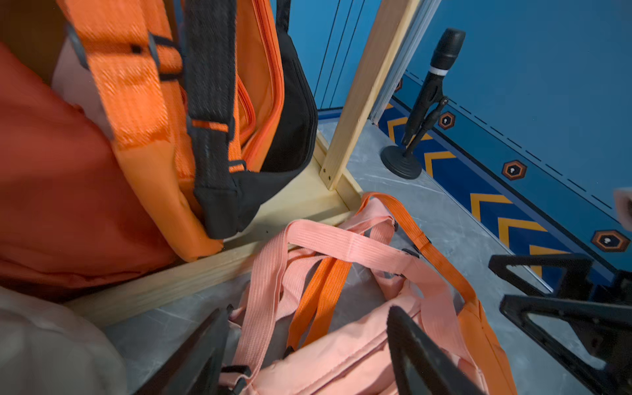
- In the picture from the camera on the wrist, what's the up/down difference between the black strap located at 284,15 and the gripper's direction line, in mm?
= up 149
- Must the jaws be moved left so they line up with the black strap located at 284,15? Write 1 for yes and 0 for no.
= 1
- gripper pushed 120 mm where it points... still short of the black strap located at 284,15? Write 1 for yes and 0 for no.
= 1
